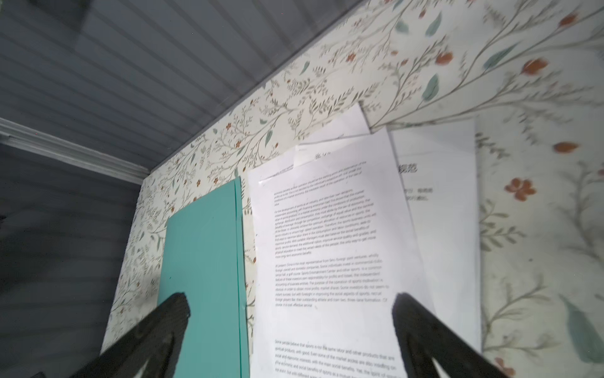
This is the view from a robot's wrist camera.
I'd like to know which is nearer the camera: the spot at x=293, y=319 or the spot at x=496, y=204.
the spot at x=496, y=204
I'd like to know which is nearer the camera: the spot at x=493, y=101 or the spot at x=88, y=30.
the spot at x=493, y=101
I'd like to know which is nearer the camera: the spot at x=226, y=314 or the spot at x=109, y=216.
the spot at x=226, y=314
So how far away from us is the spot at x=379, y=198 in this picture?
23.3 cm
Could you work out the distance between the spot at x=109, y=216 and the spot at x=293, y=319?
76.6 cm
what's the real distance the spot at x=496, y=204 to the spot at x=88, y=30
64.7 cm
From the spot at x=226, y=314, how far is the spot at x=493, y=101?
40.6 cm
